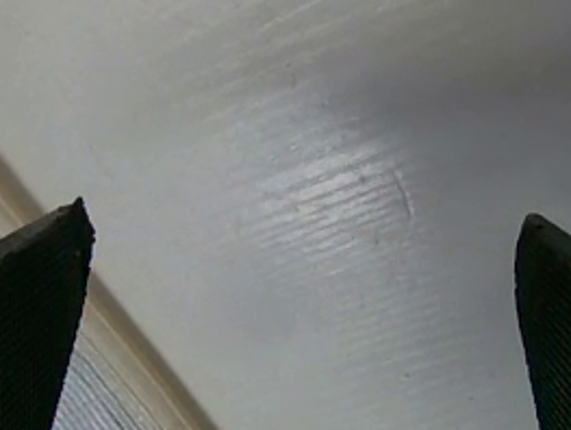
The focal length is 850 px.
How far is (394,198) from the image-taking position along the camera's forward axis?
22.3 cm

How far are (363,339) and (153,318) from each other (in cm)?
6.1

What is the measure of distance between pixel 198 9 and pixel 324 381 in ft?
0.360

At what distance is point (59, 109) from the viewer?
0.232 m

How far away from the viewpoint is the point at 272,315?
243mm

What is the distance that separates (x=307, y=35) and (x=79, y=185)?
0.255 feet

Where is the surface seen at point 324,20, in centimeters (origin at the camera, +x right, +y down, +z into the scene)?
(1.0, -4.9, 21.0)

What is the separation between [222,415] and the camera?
25.9cm

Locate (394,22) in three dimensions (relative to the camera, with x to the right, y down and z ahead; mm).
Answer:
(27, -48, 207)

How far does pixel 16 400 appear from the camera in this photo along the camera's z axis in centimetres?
12.3

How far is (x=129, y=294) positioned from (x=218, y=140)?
0.055 meters

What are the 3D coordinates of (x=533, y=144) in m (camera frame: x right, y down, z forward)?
(0.062, -0.018, 0.211)

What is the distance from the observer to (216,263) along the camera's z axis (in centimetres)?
24.1

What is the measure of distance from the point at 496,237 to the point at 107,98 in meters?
0.109

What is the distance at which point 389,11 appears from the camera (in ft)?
0.675

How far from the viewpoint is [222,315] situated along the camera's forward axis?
0.246 meters

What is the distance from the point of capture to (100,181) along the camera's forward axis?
238 mm
